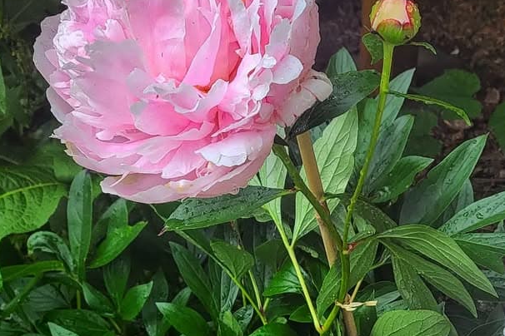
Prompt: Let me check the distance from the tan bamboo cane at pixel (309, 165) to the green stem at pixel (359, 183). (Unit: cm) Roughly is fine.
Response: 4

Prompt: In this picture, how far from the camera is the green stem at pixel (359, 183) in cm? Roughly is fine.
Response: 62

